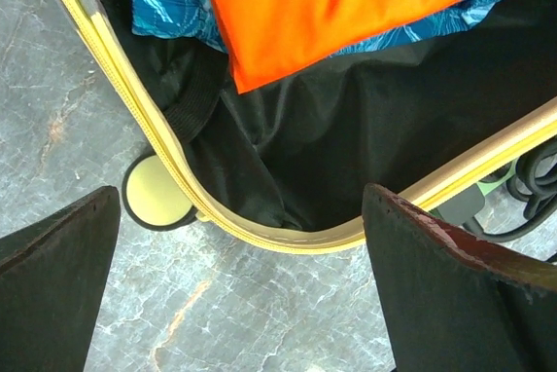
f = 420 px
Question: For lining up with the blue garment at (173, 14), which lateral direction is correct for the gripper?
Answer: left

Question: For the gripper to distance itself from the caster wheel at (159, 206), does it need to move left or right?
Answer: right

